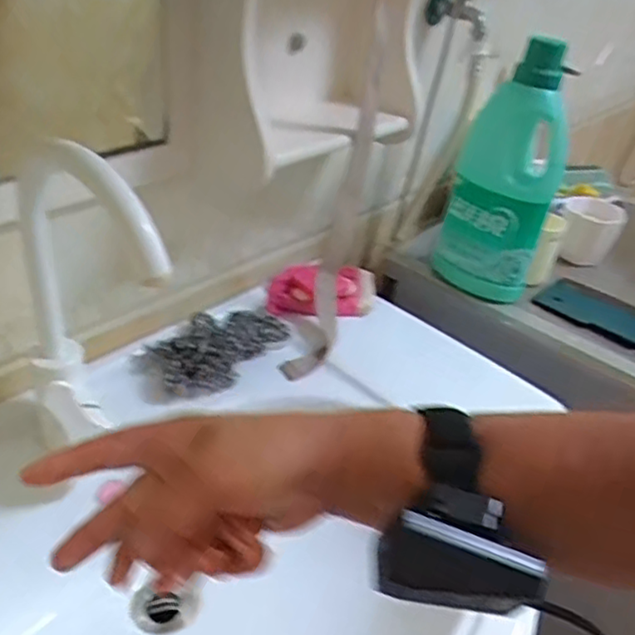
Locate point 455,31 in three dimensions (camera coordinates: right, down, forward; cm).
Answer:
(19.2, -39.8, 90.6)

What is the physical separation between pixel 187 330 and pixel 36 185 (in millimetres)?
296

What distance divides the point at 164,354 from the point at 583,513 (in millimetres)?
527

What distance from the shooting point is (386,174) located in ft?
3.340

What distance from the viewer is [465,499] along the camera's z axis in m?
0.292

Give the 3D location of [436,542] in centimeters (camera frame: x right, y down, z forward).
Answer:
(5.1, 9.6, 28.0)

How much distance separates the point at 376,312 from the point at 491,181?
228 mm

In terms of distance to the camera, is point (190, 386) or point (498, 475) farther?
point (190, 386)

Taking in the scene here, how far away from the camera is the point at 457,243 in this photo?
91.0 cm

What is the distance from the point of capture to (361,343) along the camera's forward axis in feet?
2.891

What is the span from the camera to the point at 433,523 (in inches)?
11.05

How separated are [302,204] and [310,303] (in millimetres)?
133

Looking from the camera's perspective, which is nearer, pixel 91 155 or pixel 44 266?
pixel 91 155

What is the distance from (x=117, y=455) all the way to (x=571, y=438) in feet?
0.733

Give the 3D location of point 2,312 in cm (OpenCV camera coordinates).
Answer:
(-28.5, -0.5, 59.2)

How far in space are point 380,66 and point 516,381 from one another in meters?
0.411

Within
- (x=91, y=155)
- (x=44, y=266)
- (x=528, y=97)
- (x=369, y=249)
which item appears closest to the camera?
(x=91, y=155)

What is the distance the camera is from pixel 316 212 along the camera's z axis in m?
0.880

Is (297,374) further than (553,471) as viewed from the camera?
Yes

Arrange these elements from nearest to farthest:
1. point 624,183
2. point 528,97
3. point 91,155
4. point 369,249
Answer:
point 91,155, point 528,97, point 369,249, point 624,183

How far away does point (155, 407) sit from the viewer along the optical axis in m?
0.718

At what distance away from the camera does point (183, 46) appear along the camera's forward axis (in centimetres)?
62.2

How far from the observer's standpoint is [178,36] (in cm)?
61.9
